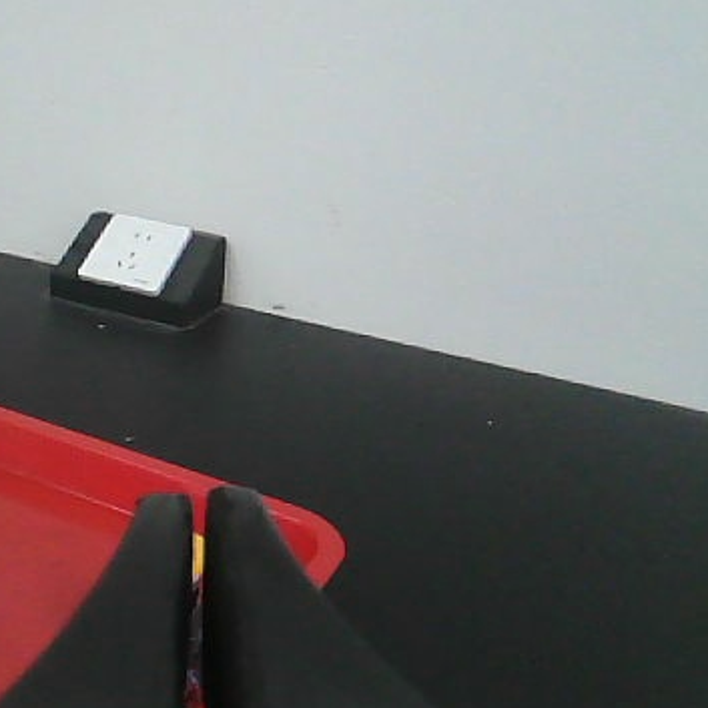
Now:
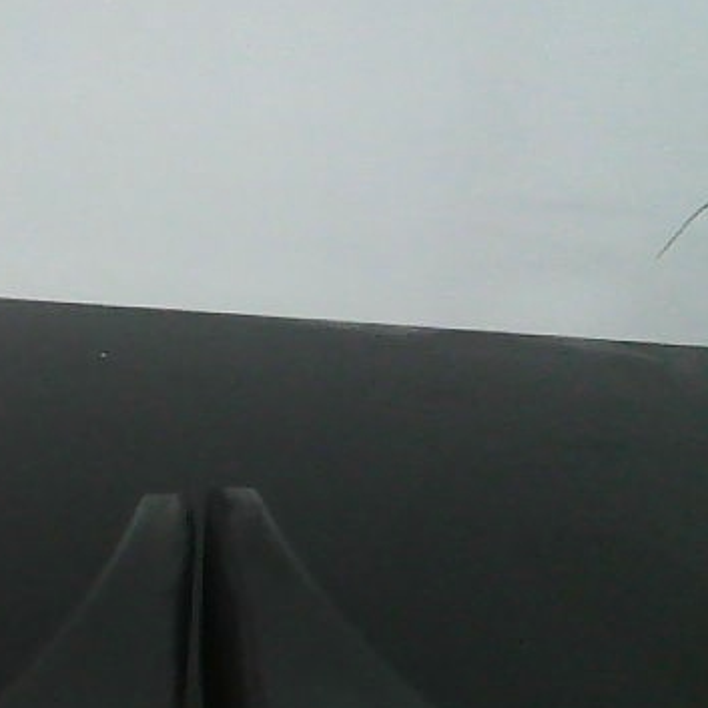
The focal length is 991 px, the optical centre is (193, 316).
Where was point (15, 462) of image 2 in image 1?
[398, 523]
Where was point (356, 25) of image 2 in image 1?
out of view
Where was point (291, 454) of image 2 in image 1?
[685, 575]
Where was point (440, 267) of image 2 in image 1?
out of view
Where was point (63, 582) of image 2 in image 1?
[438, 662]
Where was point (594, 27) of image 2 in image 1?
out of view
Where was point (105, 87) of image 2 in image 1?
[530, 152]
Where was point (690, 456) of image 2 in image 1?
out of view
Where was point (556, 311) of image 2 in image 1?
out of view
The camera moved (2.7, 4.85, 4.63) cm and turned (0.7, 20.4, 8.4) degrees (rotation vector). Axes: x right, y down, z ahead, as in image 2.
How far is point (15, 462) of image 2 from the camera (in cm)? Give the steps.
Same point in image 1: (398, 523)
Lens distortion: small
Without the rotation = (398, 523) rotated by (-0.7, -20.4, -8.4) degrees = (71, 527)
Disparity in y = 527 - 462 = 65 px
Pixels from centre = 527 - 316 = 211 px
Depth = (focal length * move down - pixels from centre * move ahead) / disparity = (991 * 4.85 - 211 * 4.63) / 65 = (4806.35 - 976.93) / 65 = 3829.42 / 65 = 58.9 cm
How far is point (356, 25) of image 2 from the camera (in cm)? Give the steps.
Same point in image 1: out of view, so can't triangulate
Depth by eye ~ 80.3 cm
